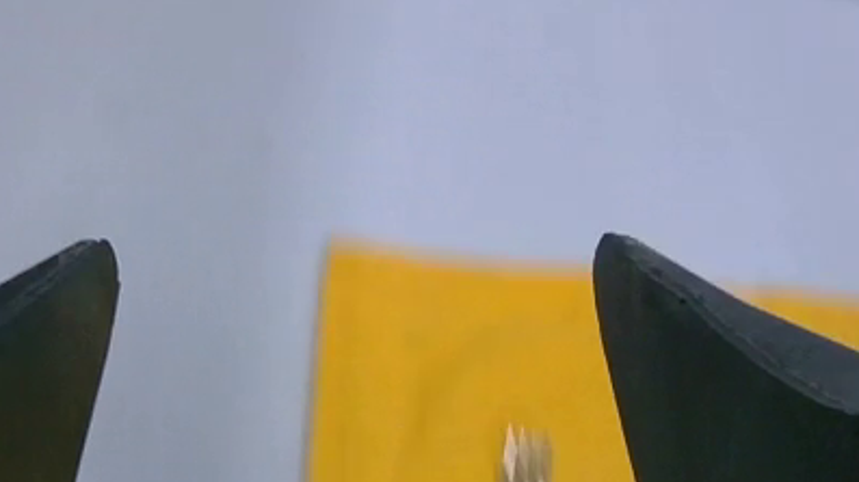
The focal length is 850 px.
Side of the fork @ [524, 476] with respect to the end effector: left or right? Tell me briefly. The lateral correction needed for the fork @ [524, 476] is to the right.
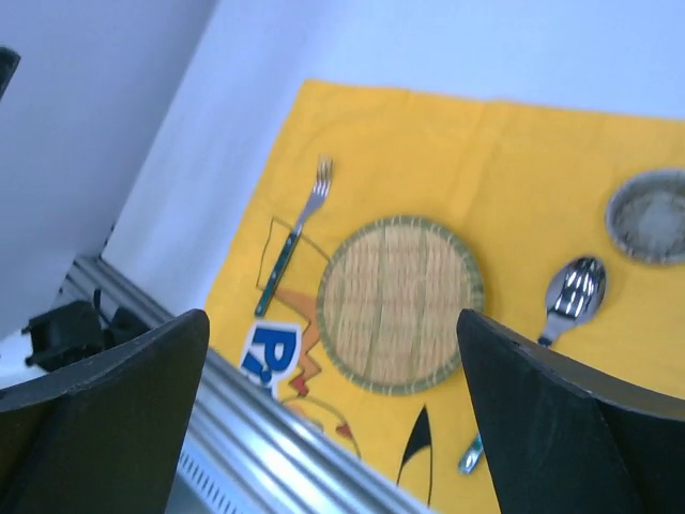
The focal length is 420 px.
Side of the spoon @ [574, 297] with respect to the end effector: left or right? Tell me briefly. The lateral correction needed for the spoon @ [574, 297] is to the right.
